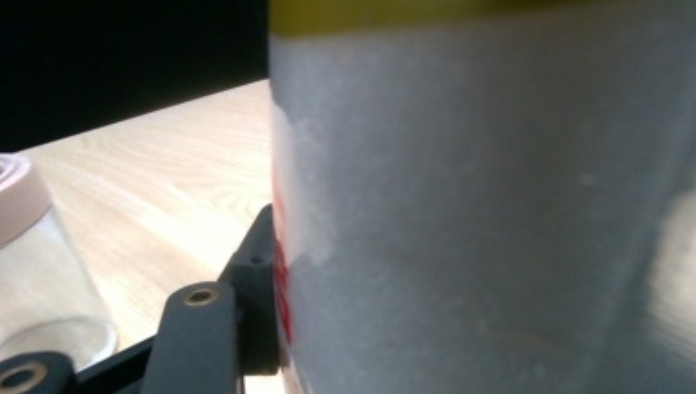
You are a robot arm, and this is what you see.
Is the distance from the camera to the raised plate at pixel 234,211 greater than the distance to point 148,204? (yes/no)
No raised plate in view, so I can't say.
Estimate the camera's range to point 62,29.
From the viewpoint of this photo, point 62,29 is 565 millimeters away.
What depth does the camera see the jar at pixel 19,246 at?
The z-distance from the camera to the jar at pixel 19,246 is 138 millimeters.
